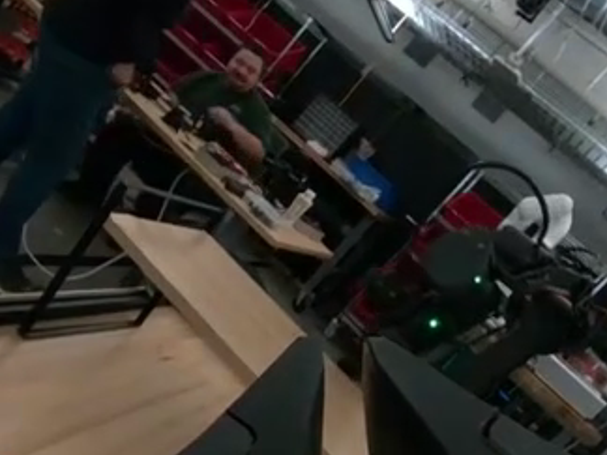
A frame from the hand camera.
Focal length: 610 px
which is nearer, the point at 203,409 or the point at 471,414 -> The point at 471,414
which is nearer, the point at 585,70 or the point at 177,148 -> The point at 177,148
which is nearer, the point at 14,212 or the point at 231,452 -> The point at 231,452
Under 4 metres from the camera, the point at 581,377? -> Yes
